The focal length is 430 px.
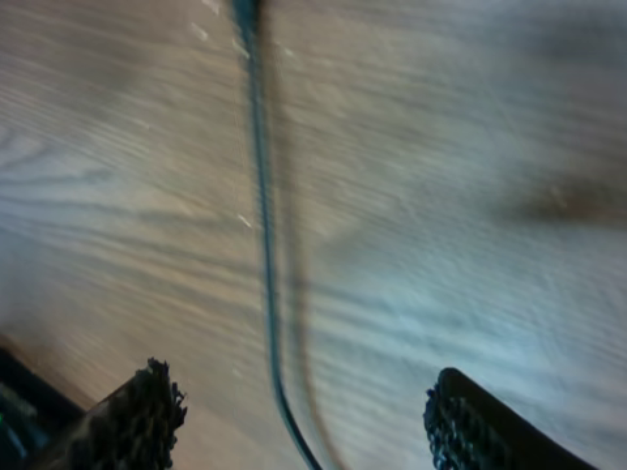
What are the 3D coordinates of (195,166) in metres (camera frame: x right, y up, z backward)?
(-0.049, 0.028, -0.175)

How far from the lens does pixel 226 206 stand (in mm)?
173

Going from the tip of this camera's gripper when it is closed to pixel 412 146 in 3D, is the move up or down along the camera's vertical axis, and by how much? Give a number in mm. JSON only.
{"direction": "up", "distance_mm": 61}

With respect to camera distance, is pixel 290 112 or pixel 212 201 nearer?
pixel 290 112

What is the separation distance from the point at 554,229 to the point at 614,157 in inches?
0.91

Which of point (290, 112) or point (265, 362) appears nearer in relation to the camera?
point (290, 112)

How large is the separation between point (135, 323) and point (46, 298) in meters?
0.09

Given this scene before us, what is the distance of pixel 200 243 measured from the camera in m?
0.19

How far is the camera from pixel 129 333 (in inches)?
9.45

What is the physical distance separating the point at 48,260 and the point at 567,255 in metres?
0.27

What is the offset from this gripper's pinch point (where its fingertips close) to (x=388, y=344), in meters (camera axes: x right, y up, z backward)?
(0.028, -0.006, -0.063)

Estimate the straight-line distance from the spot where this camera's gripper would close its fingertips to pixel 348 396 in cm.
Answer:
8.9

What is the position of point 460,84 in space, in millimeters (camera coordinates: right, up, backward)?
(41, 42, -117)

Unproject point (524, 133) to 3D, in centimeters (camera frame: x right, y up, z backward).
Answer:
(5.7, 2.7, -11.4)

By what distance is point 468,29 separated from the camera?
111 millimetres

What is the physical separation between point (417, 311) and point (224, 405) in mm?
126

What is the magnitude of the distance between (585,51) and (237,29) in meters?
0.10

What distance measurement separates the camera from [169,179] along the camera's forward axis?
18.4 cm

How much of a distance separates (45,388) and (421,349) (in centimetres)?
30.6

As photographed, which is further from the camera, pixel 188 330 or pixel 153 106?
pixel 188 330

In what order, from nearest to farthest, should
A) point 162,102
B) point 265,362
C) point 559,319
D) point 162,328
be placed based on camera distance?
point 559,319 → point 162,102 → point 265,362 → point 162,328

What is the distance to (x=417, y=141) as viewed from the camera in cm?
12.8

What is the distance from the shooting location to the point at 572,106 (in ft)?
0.35

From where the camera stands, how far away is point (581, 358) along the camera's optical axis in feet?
0.41

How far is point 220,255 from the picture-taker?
0.18m

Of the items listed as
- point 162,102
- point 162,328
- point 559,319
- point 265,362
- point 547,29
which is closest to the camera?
point 547,29

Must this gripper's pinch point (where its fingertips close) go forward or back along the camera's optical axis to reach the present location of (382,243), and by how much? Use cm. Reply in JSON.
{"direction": "forward", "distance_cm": 5.0}
